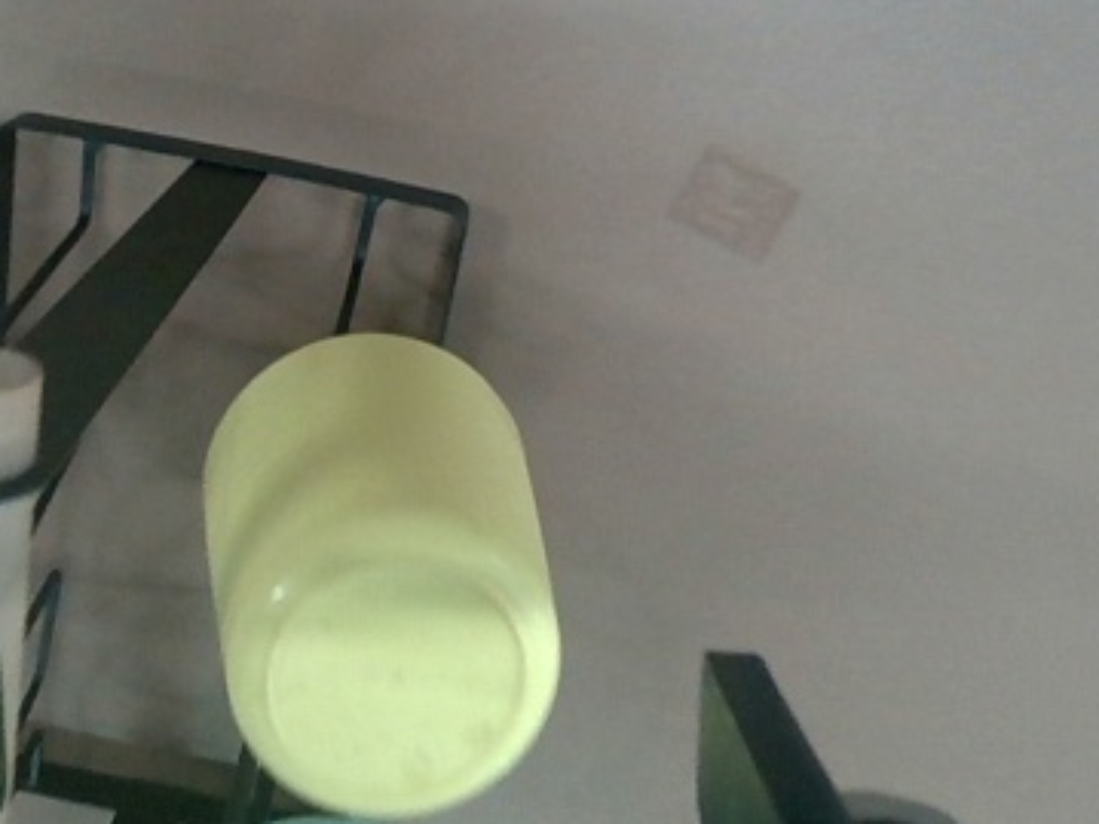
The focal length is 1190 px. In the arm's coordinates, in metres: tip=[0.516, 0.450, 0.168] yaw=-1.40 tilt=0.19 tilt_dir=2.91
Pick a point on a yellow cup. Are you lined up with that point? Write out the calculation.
Yellow cup: at (378, 577)
Spot straight below the gripper: (397, 511)
Offset right in the image ≈ -0.003 m
Offset up in the image ≈ -0.010 m
Image right, in the arm's axes = (cos(yaw), sin(yaw)) = (cos(-1.40), sin(-1.40)) = (0.170, -0.985)
Image up, in the arm's axes = (-sin(yaw), cos(yaw)) = (0.985, 0.170)
Move = offset right * image right + offset up * image up = -0.003 * (0.170, -0.985) + (-0.010) * (0.985, 0.170) = (-0.010, 0.001) m
Target = tip + move = (0.516, 0.450) + (-0.010, 0.001) = (0.506, 0.451) m
Distance to move = sqrt((-0.010)^2 + 0.001^2) = 0.010 m
Lined up (within 0.02 m)? 0.010 < 0.02, so yes
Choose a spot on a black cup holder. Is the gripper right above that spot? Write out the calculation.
Black cup holder: at (148, 292)
Spot straight below the gripper: (397, 511)
Offset right in the image ≈ -0.053 m
Offset up in the image ≈ 0.027 m
Image right, in the arm's axes = (cos(yaw), sin(yaw)) = (cos(-1.40), sin(-1.40)) = (0.170, -0.985)
Image up, in the arm's axes = (-sin(yaw), cos(yaw)) = (0.985, 0.170)
Move = offset right * image right + offset up * image up = -0.053 * (0.170, -0.985) + 0.027 * (0.985, 0.170) = (0.018, 0.057) m
Target = tip + move = (0.516, 0.450) + (0.018, 0.057) = (0.534, 0.507) m
Distance to move = sqrt(0.018^2 + 0.057^2) = 0.060 m
Lined up (within 0.02 m)? 0.060 >= 0.02, so no
